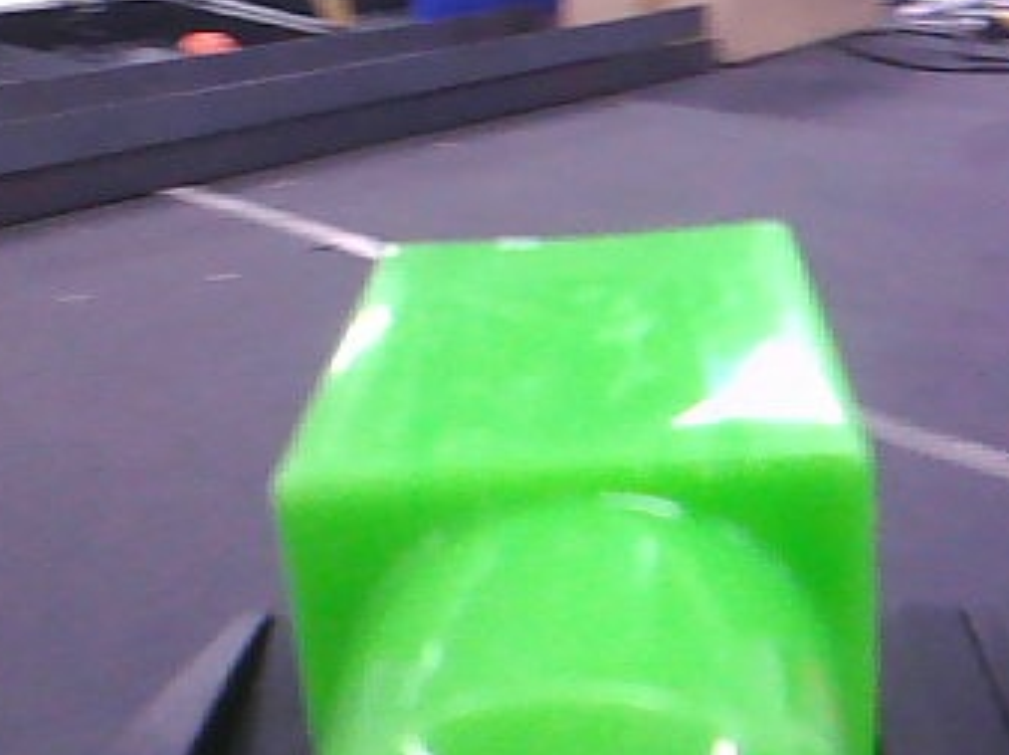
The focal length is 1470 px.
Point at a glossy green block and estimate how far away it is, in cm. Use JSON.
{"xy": [574, 493], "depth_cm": 9.3}
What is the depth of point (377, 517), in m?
0.095
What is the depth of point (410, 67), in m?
1.371
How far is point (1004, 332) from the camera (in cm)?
99.2
